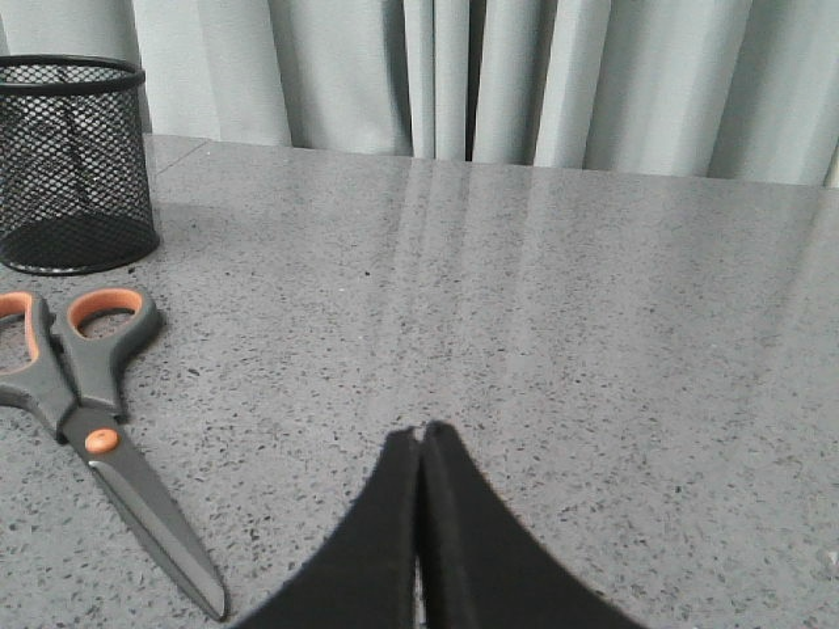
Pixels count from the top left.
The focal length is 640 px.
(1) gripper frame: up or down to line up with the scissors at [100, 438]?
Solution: Go down.
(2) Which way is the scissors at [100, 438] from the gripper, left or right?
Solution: The scissors at [100, 438]? left.
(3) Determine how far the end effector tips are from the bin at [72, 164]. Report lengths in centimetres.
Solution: Approximately 28.5 cm.
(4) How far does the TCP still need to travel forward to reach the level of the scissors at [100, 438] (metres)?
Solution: Still 0.089 m.
